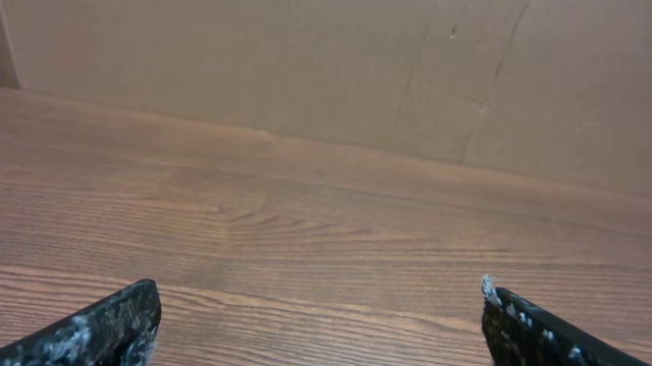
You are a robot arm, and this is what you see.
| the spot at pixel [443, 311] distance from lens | 13 inches |
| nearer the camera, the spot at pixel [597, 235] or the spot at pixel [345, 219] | The spot at pixel [345, 219] |
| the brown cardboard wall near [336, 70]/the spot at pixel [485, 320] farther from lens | The brown cardboard wall near [336, 70] |
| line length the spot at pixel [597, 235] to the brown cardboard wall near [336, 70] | 19 inches |
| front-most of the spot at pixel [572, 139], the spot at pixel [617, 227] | The spot at pixel [617, 227] |
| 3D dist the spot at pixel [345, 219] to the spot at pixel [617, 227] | 18 inches |
